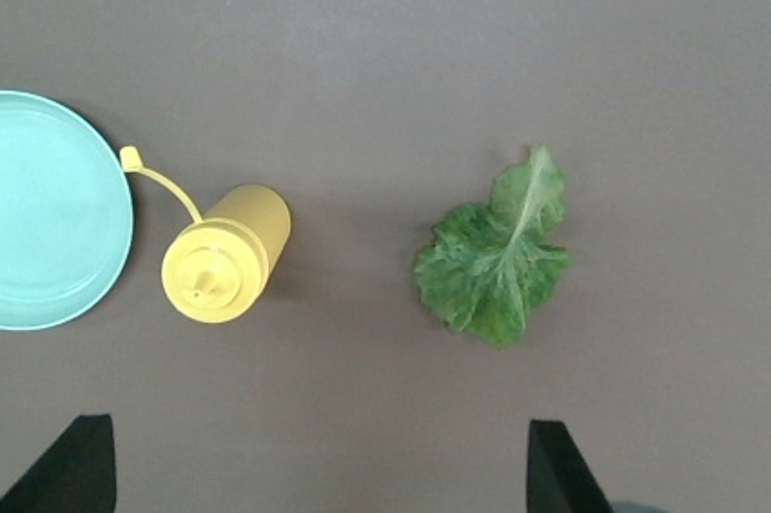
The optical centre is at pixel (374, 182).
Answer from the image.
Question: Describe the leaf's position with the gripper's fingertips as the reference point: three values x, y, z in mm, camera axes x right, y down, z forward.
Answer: (105, 12, 417)

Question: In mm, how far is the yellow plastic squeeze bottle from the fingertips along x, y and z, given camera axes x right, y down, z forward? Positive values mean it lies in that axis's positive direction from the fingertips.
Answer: (-83, -12, 258)

